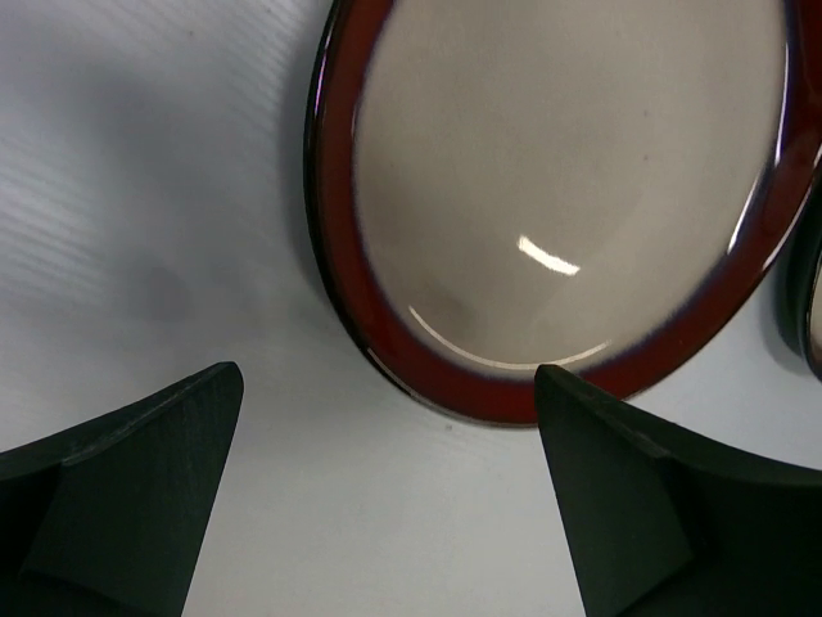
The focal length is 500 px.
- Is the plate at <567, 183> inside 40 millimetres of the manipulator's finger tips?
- nope
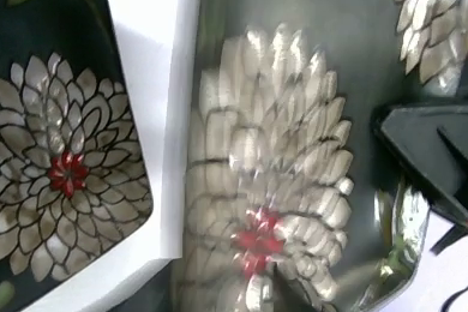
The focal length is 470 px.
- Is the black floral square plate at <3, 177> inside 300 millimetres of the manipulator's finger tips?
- yep
